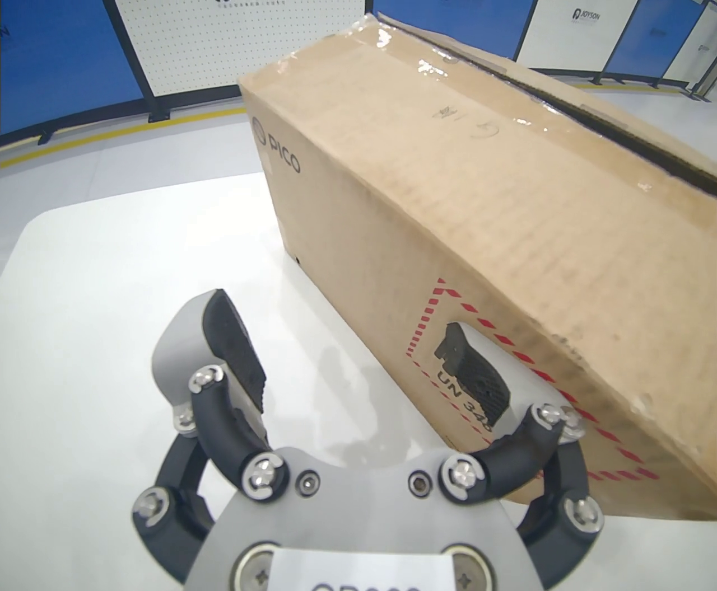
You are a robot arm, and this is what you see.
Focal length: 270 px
From the camera, how far is the spot at (88,367)? Measure in mm. No need to be exact.

~220 mm

Which one is more in the foreground, the spot at (162,70) or the spot at (387,181)?

the spot at (387,181)

What's the length of the vector from the spot at (540,517) to the spot at (254,40)? Measure in mm. No need to be exact.

~2367 mm

Tell me how far into the scene the spot at (148,463) sits, measured from the camera. Measure in mm. No need to be exact.

~185 mm

Find which of the spot at (540,517) and the spot at (254,40) lies farther from the camera.

the spot at (254,40)

What depth would a depth sensor at the camera report for the spot at (466,145)? Measure in mm. No need to be exact.

~123 mm

